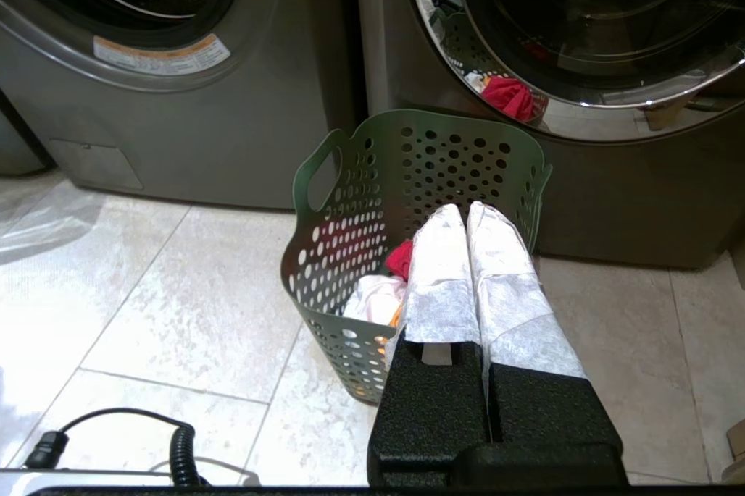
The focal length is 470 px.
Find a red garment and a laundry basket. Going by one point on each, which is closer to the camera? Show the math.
Red garment: at (506, 93), depth ≈ 66.9 cm
Laundry basket: at (426, 160), depth ≈ 78.0 cm
Compare the depths: 66.9 < 78.0
Closer to the camera: red garment
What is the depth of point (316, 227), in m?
0.600
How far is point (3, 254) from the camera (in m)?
0.913
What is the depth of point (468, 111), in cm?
71.1
